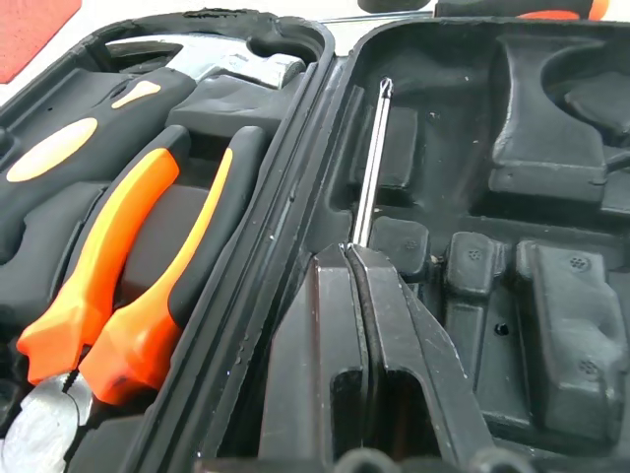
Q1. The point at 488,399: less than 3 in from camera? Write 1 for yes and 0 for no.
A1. 0

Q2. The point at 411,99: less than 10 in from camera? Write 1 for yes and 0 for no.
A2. 1

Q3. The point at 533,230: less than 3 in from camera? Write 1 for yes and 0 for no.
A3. 0

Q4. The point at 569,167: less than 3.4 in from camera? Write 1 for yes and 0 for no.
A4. 0

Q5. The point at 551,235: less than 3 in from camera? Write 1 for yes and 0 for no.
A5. 0

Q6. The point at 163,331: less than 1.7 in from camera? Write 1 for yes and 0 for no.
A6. 0

